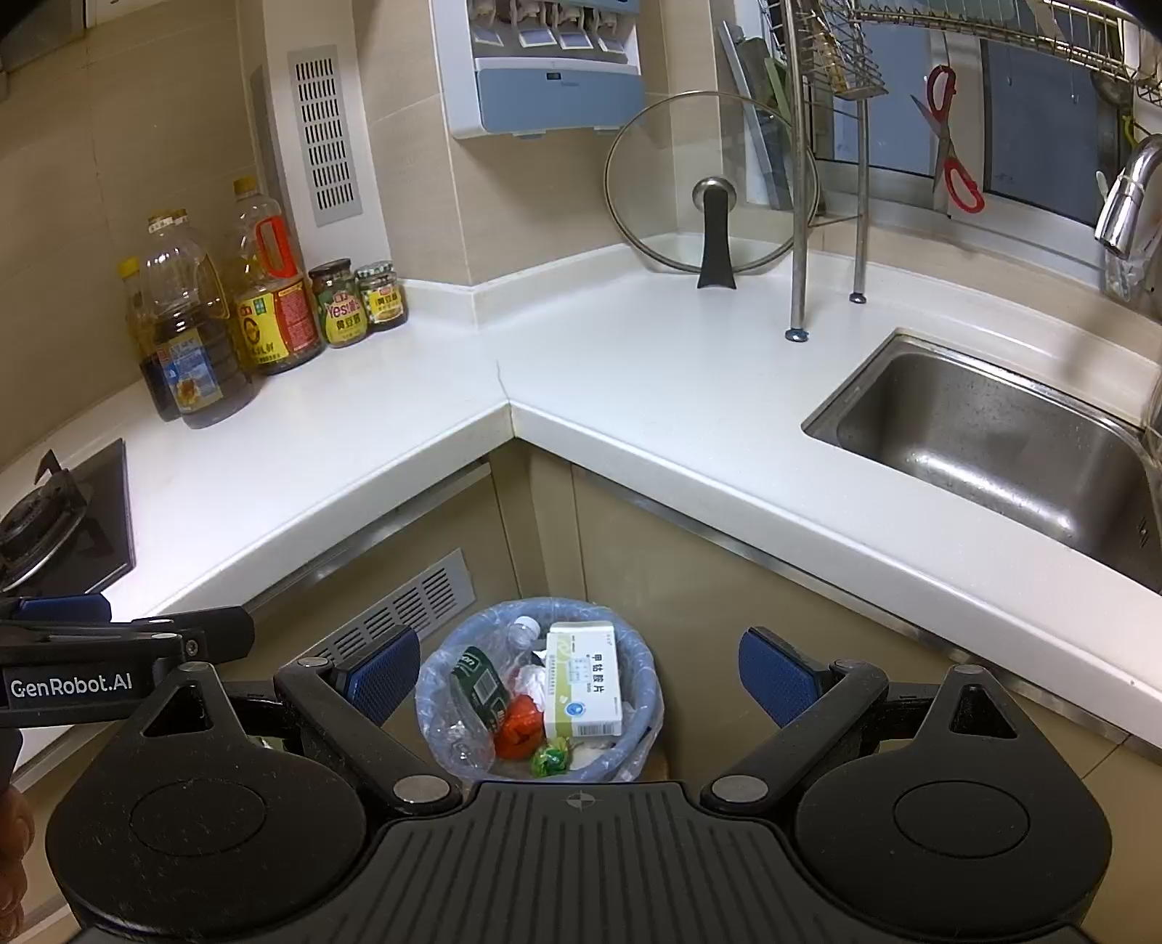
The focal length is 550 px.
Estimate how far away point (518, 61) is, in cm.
49.8
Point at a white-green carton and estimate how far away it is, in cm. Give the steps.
Position in the image: (582, 699)
Endpoints: (547, 681), (619, 678)
Size in the image = √((619 − 547)² + (681 − 678)²) = 72 px
True size ≈ 7.4 cm
Depth = focal length × true size ÷ size in the image = 550 × 7.4 ÷ 72 = 56.5 cm
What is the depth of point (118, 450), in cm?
57.3
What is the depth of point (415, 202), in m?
0.659
